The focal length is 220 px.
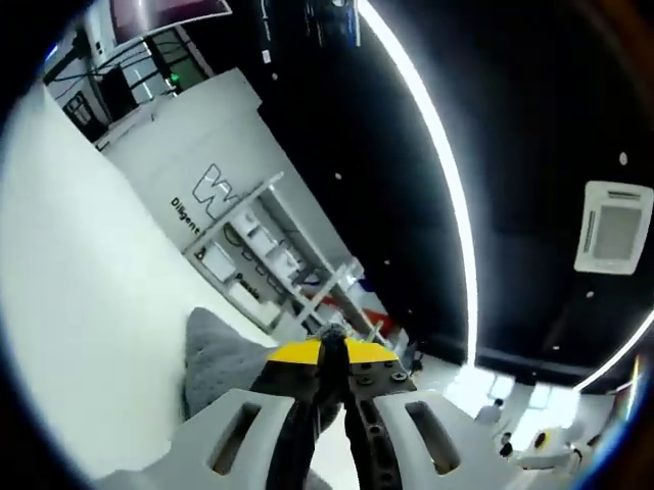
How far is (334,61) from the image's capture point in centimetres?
168.1

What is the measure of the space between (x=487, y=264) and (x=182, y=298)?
3244 mm

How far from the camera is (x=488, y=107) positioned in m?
1.23

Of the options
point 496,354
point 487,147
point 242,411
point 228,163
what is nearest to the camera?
point 242,411

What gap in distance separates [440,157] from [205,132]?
8.300 ft

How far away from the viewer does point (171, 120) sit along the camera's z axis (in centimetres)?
168.2

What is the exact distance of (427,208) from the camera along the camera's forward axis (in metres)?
2.46

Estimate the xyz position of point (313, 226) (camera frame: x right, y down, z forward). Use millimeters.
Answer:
(-292, -295, 3459)

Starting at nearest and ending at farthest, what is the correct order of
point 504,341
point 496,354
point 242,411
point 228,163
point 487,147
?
point 242,411 → point 487,147 → point 228,163 → point 504,341 → point 496,354

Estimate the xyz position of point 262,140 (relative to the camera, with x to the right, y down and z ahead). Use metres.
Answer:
(-0.987, -1.484, 2.721)

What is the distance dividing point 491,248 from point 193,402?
10.014ft

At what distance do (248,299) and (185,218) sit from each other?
127.1cm

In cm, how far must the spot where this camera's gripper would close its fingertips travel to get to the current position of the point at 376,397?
7.2

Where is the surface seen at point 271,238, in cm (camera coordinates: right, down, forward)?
(-70.4, -7.2, 247.2)

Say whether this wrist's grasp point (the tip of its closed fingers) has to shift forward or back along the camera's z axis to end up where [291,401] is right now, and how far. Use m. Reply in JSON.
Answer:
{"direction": "back", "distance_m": 0.070}

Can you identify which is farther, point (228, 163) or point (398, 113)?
point (228, 163)

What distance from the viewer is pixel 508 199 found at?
66.97 inches

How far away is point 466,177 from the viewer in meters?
1.90

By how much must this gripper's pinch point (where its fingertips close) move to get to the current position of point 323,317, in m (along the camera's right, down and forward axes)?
(-0.117, 1.046, 2.976)

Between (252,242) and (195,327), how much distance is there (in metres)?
2.14

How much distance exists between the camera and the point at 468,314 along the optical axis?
106.37 inches

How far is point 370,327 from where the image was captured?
3495 mm

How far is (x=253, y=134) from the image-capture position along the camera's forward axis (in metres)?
2.63

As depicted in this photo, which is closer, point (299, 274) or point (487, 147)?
point (487, 147)

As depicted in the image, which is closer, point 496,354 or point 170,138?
point 170,138

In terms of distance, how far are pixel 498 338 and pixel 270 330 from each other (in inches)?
172.77

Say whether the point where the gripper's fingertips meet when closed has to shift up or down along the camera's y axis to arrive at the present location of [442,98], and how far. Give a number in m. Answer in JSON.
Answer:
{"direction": "up", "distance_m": 1.392}
